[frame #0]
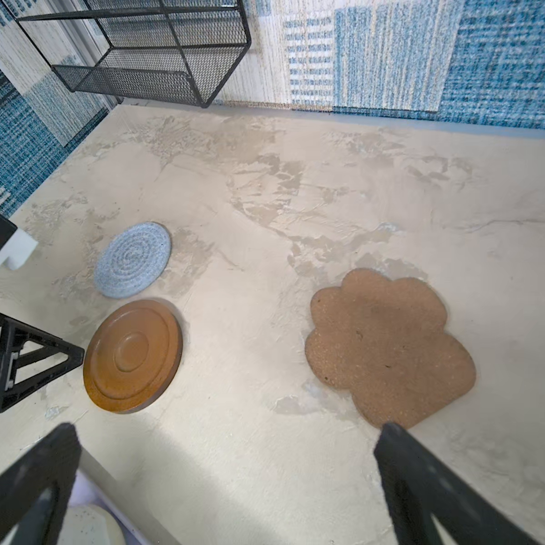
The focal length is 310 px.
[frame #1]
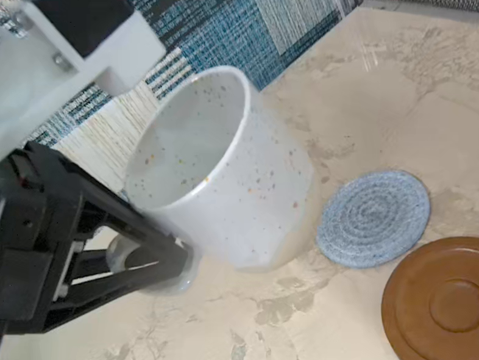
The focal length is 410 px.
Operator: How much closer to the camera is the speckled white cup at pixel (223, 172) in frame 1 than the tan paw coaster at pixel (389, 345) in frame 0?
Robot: 5.2cm
